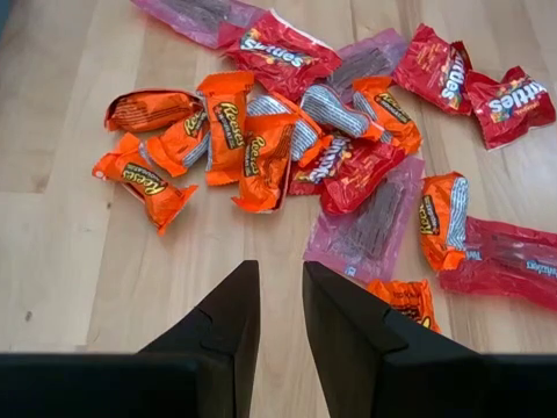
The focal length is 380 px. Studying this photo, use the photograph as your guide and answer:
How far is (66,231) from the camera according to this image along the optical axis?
0.242 metres

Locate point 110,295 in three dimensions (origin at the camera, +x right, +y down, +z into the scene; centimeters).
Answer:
(-10.7, 5.5, 23.1)

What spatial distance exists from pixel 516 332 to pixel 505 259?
0.050 m

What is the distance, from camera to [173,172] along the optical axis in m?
0.259

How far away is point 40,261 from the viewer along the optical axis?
0.231 m

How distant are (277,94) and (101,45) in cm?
15.7

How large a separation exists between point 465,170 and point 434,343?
283 millimetres

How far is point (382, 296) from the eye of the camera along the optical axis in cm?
24.0

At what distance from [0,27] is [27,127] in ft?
0.307

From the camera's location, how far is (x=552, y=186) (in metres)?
0.317

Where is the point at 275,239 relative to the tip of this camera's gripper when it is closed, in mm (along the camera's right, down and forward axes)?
(-5, 1, 153)

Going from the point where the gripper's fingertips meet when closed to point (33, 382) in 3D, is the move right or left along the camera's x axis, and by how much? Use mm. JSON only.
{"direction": "left", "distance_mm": 25}

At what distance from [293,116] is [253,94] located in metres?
0.058

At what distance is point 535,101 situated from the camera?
32.3 centimetres

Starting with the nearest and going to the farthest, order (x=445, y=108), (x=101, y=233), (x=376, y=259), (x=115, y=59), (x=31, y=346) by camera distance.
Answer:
1. (x=31, y=346)
2. (x=101, y=233)
3. (x=376, y=259)
4. (x=115, y=59)
5. (x=445, y=108)

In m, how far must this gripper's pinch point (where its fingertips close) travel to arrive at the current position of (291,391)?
0.147

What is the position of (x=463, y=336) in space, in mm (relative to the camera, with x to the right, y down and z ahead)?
(122, 84, 256)

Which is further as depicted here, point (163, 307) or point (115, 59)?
point (115, 59)

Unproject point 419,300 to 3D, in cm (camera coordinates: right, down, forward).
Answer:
(8.8, 5.7, 24.2)

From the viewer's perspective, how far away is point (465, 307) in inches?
10.40

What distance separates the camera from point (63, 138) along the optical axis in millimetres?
268

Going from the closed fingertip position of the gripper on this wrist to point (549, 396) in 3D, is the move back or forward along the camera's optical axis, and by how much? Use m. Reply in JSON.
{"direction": "back", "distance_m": 0.073}

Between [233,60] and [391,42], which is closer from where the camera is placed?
[233,60]

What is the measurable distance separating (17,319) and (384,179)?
0.871 ft

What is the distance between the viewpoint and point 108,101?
0.286 metres

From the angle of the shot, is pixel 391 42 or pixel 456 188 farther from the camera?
pixel 391 42

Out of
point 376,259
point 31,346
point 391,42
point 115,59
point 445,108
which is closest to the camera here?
point 31,346
